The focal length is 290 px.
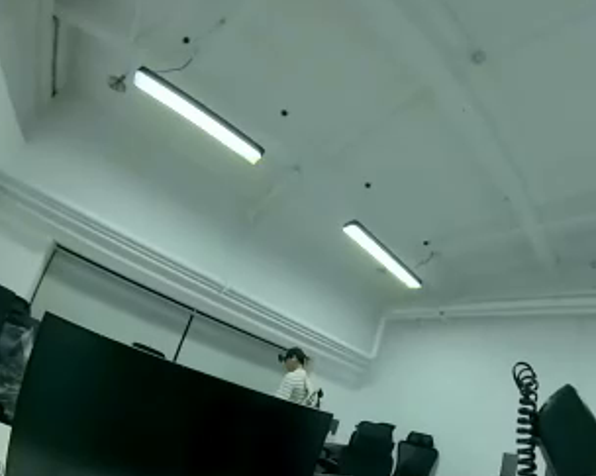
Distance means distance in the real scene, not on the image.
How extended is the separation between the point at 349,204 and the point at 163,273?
90.42 inches

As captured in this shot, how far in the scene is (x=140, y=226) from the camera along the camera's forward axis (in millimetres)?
3566

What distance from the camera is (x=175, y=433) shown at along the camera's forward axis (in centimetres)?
46.4

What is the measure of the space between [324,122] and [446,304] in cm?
270.1

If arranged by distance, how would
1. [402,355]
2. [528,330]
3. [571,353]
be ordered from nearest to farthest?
[571,353]
[528,330]
[402,355]

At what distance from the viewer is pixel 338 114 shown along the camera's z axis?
9.184 ft

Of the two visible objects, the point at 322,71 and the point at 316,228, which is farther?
the point at 316,228

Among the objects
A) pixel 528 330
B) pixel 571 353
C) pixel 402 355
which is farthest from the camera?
pixel 402 355

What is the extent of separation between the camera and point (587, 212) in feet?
6.930

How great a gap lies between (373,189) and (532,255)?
6.757 feet

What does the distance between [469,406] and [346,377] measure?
208.5cm

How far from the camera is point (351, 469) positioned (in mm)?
1466

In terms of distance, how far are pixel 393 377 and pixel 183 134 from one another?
4.180 m

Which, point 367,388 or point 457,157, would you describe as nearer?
point 457,157

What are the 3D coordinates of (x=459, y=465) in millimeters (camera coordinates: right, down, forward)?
(1767, 2517, 2306)

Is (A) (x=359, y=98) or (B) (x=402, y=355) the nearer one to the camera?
(A) (x=359, y=98)

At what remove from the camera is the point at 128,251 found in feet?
11.074

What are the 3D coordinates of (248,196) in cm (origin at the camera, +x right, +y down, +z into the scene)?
(-65.5, -54.6, 414.2)

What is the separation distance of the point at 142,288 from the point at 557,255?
5.046 metres

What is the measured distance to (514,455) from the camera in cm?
146.9

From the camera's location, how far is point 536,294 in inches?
104.71

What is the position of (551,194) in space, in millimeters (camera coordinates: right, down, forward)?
(2293, -591, 2236)

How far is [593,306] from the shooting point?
1977 millimetres
